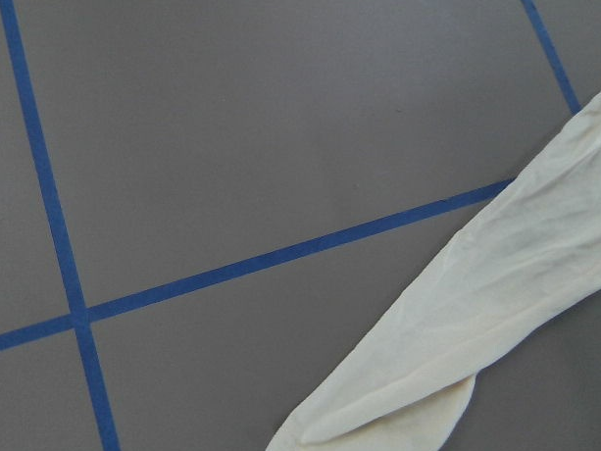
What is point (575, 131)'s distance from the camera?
35.5 cm

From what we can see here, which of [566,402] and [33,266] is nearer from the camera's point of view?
[33,266]

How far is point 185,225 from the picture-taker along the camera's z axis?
0.312m

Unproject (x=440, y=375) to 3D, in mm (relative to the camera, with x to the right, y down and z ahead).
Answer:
(92, 98, 298)

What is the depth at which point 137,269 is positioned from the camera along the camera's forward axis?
303mm

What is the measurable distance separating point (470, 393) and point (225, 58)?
293 millimetres

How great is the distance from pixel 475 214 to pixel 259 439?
0.218m

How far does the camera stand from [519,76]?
1.203 ft

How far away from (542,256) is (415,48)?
7.29 inches

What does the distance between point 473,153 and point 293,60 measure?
0.153 meters

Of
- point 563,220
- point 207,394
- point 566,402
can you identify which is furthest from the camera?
point 563,220

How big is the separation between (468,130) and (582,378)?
197 millimetres

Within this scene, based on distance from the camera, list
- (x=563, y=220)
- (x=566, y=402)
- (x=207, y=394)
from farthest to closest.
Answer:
1. (x=563, y=220)
2. (x=566, y=402)
3. (x=207, y=394)

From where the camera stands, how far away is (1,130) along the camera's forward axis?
311 mm

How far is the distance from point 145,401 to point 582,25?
1.466ft

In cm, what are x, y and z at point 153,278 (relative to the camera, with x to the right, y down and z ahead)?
(-9.8, 3.6, 30.3)

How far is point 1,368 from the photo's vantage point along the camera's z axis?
0.281 metres

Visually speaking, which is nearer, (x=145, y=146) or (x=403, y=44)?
(x=145, y=146)

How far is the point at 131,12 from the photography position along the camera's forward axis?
0.341 meters

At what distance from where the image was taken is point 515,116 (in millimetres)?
359

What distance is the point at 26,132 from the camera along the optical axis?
0.313 meters

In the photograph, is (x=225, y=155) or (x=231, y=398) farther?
(x=225, y=155)

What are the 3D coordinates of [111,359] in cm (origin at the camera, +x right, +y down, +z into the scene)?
(-12.1, 8.6, 28.9)
